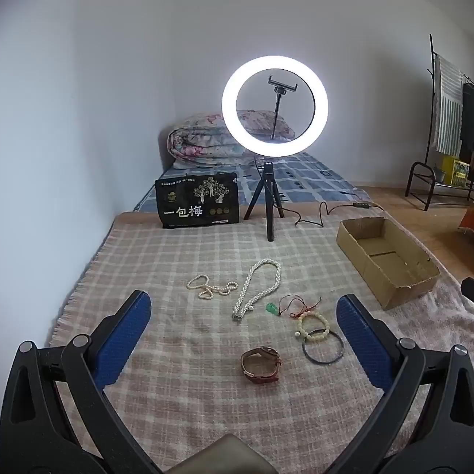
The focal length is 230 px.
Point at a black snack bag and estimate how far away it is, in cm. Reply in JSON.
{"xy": [190, 199], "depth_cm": 61.8}
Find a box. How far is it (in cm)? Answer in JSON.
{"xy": [399, 272], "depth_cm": 43.5}
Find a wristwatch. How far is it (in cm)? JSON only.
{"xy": [269, 353], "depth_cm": 29.5}
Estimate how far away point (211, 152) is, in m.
1.221
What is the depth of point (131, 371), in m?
0.268
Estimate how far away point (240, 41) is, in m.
1.255
